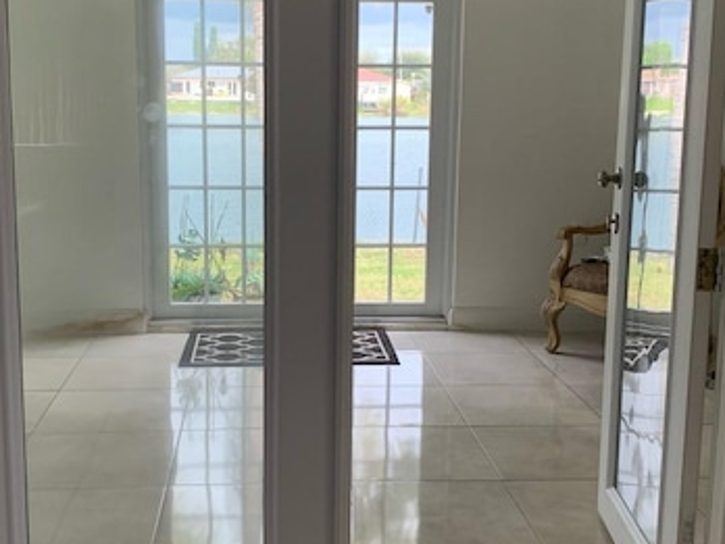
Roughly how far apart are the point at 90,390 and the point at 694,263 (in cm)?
140

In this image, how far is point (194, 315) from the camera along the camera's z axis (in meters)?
2.03

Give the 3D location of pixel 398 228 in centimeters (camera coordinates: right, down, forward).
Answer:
(21, -26, 539)

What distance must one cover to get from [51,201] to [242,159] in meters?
0.42

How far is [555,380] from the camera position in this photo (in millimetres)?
4473

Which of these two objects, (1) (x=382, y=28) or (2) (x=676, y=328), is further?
(1) (x=382, y=28)

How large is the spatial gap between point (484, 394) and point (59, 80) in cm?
279

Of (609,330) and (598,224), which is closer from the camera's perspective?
(609,330)

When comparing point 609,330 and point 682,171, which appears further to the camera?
point 609,330

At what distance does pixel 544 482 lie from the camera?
10.8 ft

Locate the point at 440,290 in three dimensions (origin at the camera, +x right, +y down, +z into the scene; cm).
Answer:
(46, 11, 547)

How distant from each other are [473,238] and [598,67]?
118cm

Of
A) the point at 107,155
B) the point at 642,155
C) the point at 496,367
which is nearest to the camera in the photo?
the point at 107,155

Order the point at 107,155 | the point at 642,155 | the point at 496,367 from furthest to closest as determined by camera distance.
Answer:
the point at 496,367 → the point at 642,155 → the point at 107,155

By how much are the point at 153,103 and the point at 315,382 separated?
0.69 metres

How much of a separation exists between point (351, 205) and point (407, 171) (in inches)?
137

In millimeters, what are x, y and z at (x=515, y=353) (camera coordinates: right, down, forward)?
(818, 435, 4929)

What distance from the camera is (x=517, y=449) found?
3.59 metres

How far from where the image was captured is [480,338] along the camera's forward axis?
17.0 ft

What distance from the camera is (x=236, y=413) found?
2065 millimetres

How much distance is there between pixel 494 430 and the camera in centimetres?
378

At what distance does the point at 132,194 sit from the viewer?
1.95m

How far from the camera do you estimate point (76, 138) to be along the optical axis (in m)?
1.91
